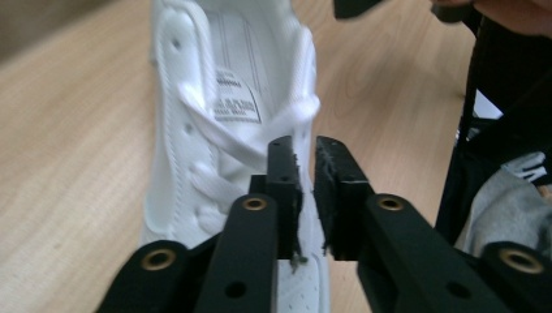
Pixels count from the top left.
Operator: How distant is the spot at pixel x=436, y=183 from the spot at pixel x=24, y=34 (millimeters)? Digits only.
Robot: 345
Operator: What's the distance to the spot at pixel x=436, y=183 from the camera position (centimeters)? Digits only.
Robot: 27.2
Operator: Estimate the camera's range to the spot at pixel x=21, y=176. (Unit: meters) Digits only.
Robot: 0.152
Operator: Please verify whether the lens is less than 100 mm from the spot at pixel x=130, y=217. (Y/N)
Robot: N
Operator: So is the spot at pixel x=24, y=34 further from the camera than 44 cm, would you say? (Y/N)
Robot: N
